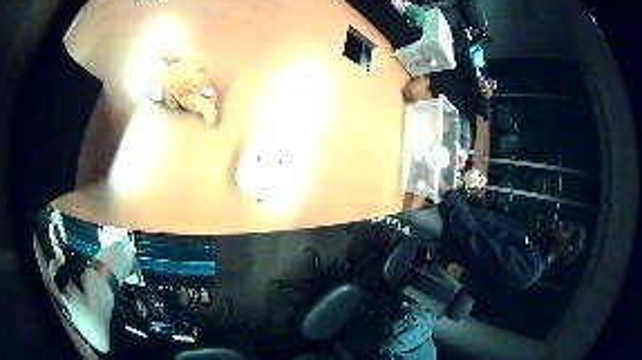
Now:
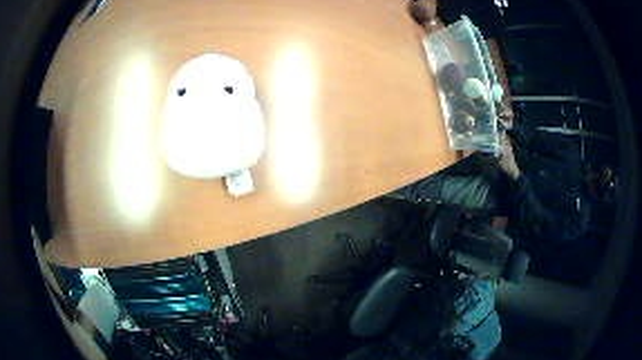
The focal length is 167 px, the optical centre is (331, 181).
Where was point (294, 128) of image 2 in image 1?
[299, 175]
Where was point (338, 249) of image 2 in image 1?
[304, 261]
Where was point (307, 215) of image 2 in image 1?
[294, 225]
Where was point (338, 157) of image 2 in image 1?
[320, 195]
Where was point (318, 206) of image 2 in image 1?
[302, 221]
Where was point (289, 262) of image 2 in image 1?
[259, 263]
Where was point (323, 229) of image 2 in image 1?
[294, 241]
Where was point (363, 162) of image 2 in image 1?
[334, 200]
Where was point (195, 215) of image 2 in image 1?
[233, 211]
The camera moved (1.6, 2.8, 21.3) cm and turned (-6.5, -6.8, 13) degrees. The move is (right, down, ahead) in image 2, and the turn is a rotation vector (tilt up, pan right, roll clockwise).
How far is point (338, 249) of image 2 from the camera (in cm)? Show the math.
In image 1: (304, 261)
Lens distortion: small
Corrected for the turn = (304, 261) rotated by (6.5, 6.8, -13) degrees = (340, 240)
Shift in y = 240 - 249 = -9 px, too small to triangulate
Depth by eye ≈ 127.0 cm
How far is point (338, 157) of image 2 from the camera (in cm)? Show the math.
In image 1: (320, 195)
Lens distortion: small
Corrected for the turn = (320, 195) rotated by (6.5, 6.8, -13) degrees = (341, 176)
Shift in y = 176 - 157 = 19 px
Pixels from centre = 176 - 181 = -5 px
Depth = (focal length · move down - pixels from centre · move ahead) / shift = (167 · 2.8 - (-5) · 21.3) / 19 = (467.6 - (-106.5)) / 19 = 574.1 / 19 = 30.2 cm
